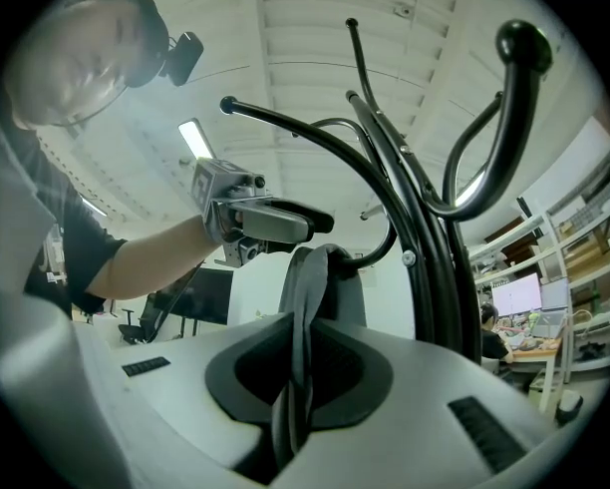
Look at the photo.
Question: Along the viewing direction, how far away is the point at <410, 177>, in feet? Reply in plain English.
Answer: I'd say 0.4 feet.

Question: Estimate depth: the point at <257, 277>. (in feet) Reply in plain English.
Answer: Maybe 7.1 feet.

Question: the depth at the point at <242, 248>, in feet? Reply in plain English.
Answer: I'd say 0.6 feet.

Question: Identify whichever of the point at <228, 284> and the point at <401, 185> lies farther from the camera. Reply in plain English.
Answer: The point at <228, 284> is further.

